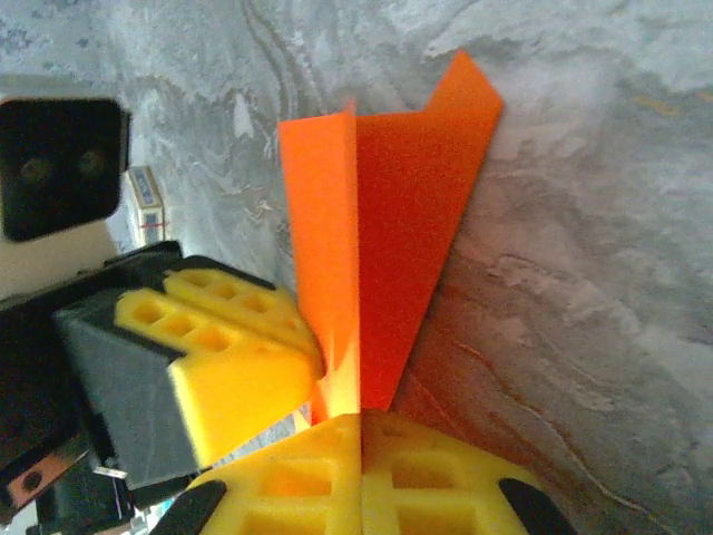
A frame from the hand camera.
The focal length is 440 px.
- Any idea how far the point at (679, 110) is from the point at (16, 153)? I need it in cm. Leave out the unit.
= 14.9
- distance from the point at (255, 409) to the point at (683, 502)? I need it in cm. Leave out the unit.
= 9.8
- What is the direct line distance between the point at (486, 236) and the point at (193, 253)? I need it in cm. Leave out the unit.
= 25.6
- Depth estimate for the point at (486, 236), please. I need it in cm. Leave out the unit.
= 8.1
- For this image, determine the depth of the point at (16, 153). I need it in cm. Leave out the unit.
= 11.8
